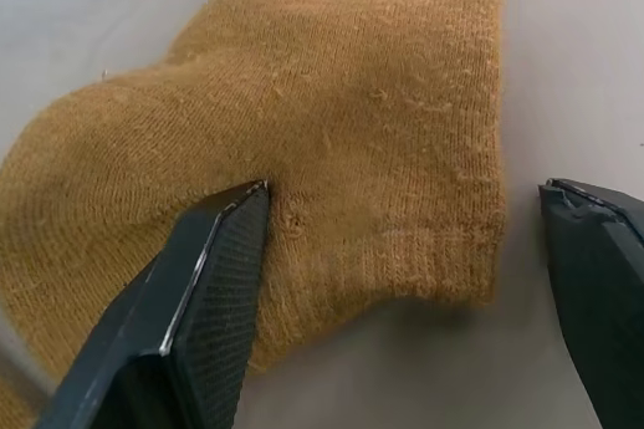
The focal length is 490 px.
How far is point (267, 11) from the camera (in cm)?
11.8
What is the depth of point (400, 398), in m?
0.084
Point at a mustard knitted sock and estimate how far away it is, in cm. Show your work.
Location: (333, 72)
Edge pixels: (39, 114), (498, 107)
Size in the image = sqrt((498 - 39)^2 + (114 - 107)^2) = 459 px
True size ≈ 9.4 cm
Depth = focal length * true size / size in the image = 490 * 9.4 / 459 = 10.0 cm
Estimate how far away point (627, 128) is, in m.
0.109
